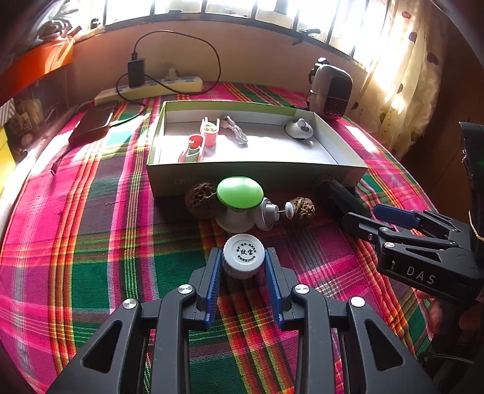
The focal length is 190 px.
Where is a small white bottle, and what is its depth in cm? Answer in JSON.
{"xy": [243, 255], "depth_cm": 11.2}
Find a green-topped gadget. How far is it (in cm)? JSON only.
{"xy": [240, 194], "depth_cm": 12.9}
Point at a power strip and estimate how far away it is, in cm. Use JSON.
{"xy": [157, 88], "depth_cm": 31.6}
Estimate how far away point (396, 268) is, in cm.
8.0
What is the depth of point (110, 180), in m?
0.155
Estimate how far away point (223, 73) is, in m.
0.440
